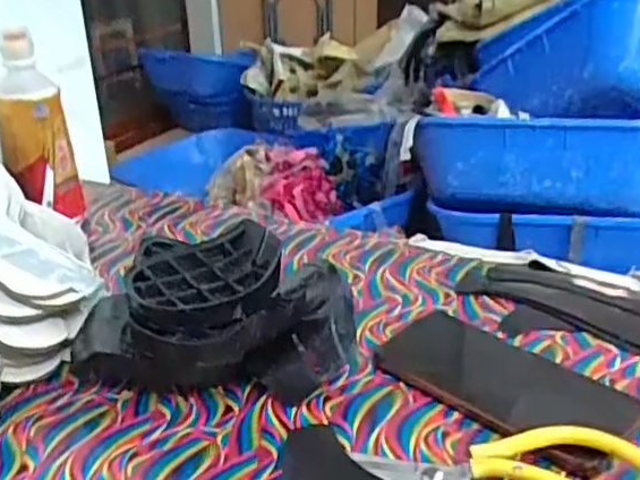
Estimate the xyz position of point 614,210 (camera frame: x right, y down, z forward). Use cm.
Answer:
(66.8, -6.8, 170.6)

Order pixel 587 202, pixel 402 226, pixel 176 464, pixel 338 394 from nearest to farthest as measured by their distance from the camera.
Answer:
pixel 176 464, pixel 338 394, pixel 587 202, pixel 402 226

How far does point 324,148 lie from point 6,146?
1.99 metres

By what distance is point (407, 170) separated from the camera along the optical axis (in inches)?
80.30

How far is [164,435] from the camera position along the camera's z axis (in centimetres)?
46.5

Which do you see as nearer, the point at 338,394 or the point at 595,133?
the point at 338,394

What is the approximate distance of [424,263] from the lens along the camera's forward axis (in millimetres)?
674

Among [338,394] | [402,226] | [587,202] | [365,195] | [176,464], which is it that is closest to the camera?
[176,464]

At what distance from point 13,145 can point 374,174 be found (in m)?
1.55

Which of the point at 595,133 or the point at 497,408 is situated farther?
the point at 595,133

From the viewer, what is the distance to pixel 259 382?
49.7cm

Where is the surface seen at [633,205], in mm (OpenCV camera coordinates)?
(722, -80, 1732)

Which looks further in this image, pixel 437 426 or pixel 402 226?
pixel 402 226

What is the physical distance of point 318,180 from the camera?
6.878ft

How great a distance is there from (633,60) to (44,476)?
5.728 ft

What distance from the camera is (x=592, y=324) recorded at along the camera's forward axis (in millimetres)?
567

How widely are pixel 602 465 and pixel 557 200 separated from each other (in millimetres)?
1347

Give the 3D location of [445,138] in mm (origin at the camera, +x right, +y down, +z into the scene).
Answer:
(302, -244, 1792)

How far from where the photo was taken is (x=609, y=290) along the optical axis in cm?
62.1

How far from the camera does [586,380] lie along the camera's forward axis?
0.49 meters

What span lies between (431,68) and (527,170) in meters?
1.14

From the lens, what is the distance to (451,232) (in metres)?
1.84

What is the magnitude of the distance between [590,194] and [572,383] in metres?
1.29
